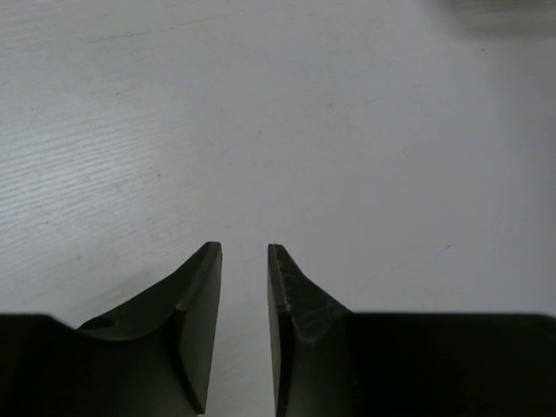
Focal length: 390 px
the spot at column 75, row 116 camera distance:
218 millimetres
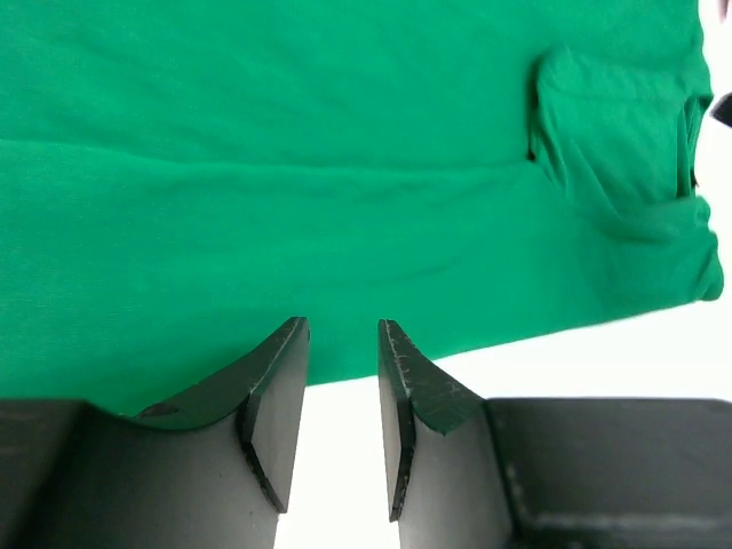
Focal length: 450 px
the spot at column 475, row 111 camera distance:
249 millimetres
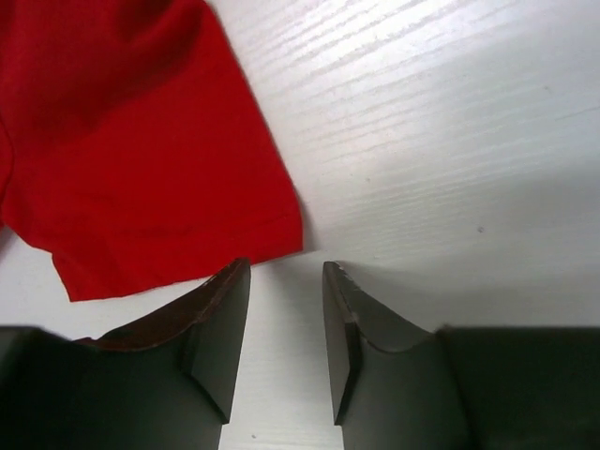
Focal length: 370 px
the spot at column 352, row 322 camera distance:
84 millimetres
